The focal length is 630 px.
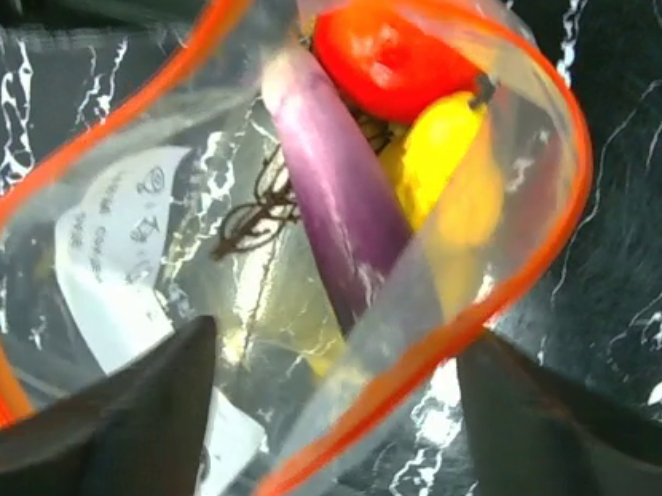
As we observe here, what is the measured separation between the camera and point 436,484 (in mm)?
404

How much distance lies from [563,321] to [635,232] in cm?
6.5

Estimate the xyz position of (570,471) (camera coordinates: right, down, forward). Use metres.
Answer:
(0.027, 0.025, 0.070)

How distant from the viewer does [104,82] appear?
16.63 inches

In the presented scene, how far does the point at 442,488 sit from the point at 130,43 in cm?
35.6

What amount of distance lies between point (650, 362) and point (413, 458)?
0.513ft

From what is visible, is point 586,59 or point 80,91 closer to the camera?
point 586,59

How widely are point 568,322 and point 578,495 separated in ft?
1.034

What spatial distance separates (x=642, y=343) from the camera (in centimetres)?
35.2

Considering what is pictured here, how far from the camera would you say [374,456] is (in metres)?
0.415

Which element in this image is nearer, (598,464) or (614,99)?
(598,464)

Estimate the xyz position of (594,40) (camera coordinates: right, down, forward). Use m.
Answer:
(0.142, -0.112, 0.332)

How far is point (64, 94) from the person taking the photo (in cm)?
43.3

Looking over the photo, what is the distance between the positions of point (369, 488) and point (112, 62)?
13.13 inches

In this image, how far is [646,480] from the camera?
0.052 meters

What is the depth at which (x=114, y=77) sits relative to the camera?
0.420 m

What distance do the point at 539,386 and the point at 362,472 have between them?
34.8 cm

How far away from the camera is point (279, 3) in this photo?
0.536ft

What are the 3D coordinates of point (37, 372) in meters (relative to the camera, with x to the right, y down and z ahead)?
(-0.227, 0.096, 0.485)

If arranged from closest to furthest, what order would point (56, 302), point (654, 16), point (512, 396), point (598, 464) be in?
point (598, 464)
point (512, 396)
point (654, 16)
point (56, 302)

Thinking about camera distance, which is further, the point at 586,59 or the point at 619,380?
the point at 619,380

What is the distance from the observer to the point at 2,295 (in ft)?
1.577

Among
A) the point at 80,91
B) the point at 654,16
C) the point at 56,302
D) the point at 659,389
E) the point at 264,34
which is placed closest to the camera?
the point at 264,34
